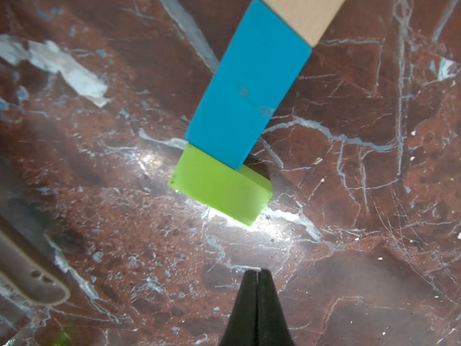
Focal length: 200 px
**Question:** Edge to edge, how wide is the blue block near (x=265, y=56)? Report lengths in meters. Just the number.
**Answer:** 0.029

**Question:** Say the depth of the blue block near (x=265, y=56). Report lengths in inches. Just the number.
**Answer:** 3.2

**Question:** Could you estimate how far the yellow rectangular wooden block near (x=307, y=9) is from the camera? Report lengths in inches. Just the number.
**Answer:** 3.0

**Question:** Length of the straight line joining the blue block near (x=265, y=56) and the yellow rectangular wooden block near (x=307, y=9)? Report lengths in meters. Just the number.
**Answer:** 0.022

